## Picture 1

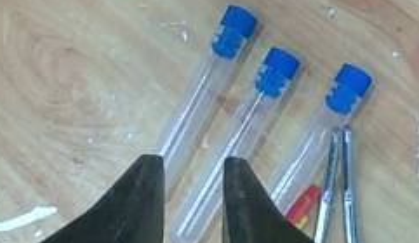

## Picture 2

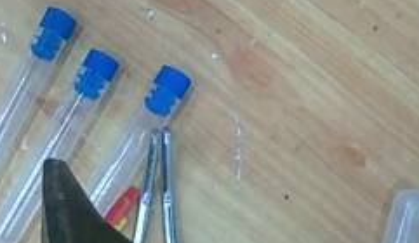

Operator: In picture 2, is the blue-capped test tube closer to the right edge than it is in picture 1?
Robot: No.
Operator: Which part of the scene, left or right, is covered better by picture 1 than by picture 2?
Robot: Left.
